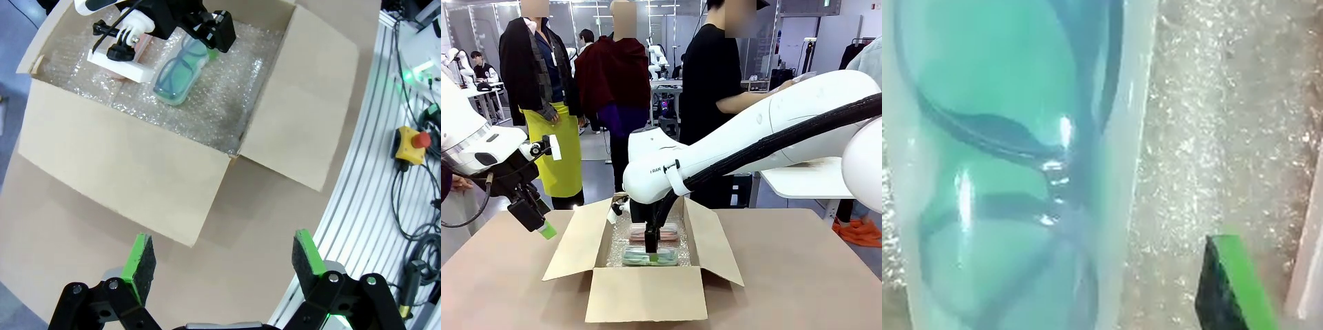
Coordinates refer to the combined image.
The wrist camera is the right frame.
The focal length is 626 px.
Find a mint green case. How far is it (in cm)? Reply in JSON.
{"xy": [1007, 125], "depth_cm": 14.3}
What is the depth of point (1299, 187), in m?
0.180
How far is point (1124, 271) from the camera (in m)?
0.196
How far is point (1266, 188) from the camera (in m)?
0.180
